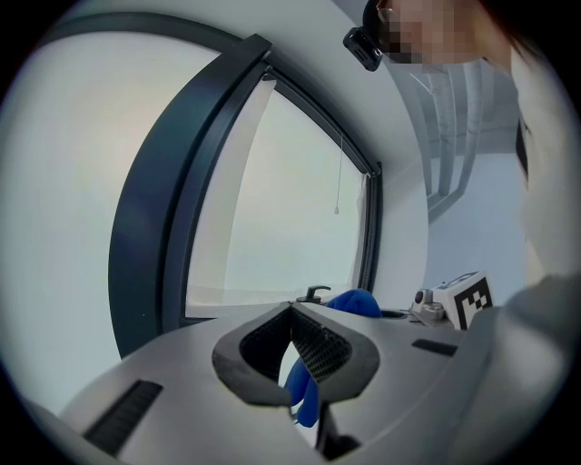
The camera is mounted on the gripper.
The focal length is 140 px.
I need to know which of point (x=405, y=198) and point (x=241, y=296) is farther from the camera. Answer: Point (x=405, y=198)
Of point (x=253, y=180) and point (x=280, y=209), which sits deeper in the scene? Answer: Point (x=280, y=209)
Depth of point (x=370, y=194) from the viewer (cm)? A rough figure will do. Answer: 74 centimetres
